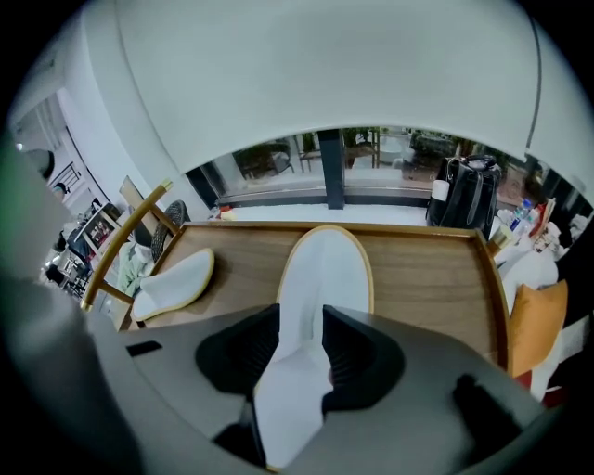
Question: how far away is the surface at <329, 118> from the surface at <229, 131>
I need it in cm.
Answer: That's roughly 39.3 centimeters.

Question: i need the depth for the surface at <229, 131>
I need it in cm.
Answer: The surface at <229, 131> sits about 45.1 centimeters away.

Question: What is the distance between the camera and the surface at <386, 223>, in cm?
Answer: Roughly 56.4 centimeters from the viewpoint.

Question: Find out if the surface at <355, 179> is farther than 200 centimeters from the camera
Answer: No.

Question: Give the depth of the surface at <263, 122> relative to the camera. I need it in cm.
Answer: Depth: 40.9 centimeters.

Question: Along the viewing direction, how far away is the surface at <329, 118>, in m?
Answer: Somewhere near 0.356 meters.

